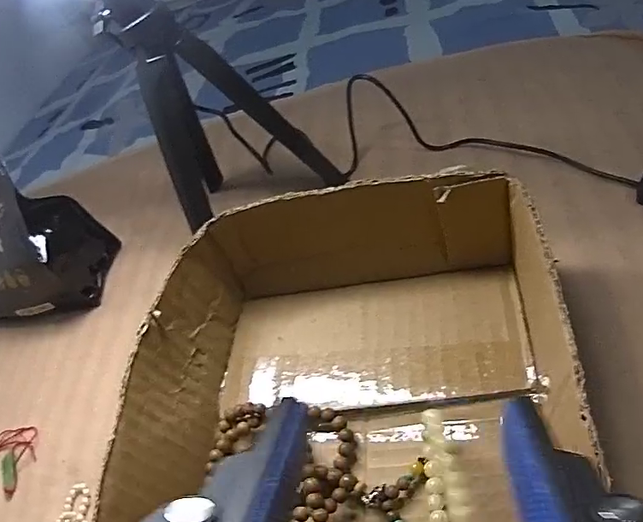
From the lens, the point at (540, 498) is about 77 mm away.
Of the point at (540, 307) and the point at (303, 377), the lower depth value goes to the point at (540, 307).
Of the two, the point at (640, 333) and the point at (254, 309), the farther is the point at (254, 309).
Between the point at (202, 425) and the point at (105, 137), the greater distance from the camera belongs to the point at (105, 137).
